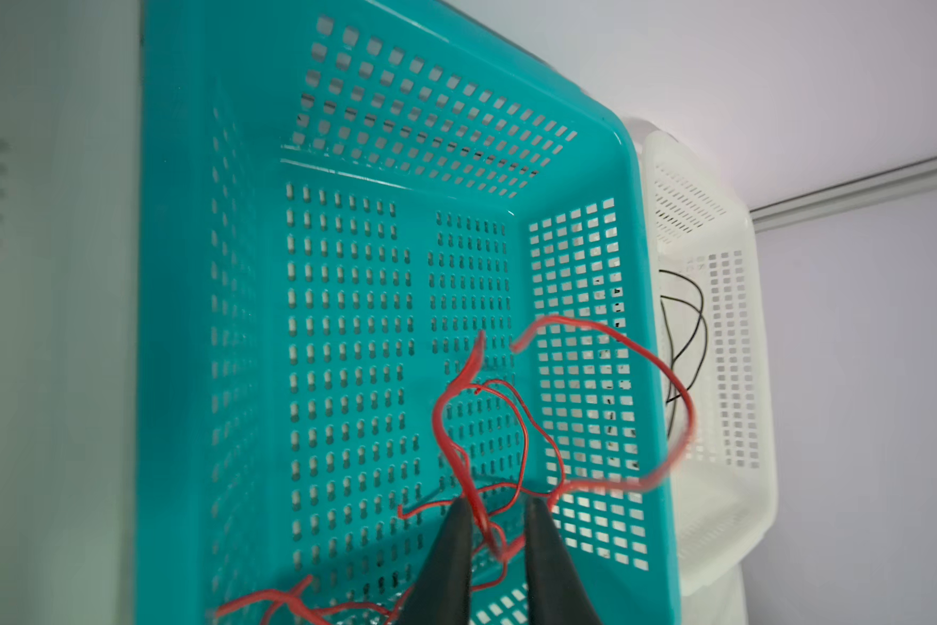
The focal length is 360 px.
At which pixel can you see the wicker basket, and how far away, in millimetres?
not in view
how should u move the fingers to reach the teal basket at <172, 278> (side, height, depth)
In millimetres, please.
92 millimetres to the left, 51 millimetres up, 35 millimetres forward
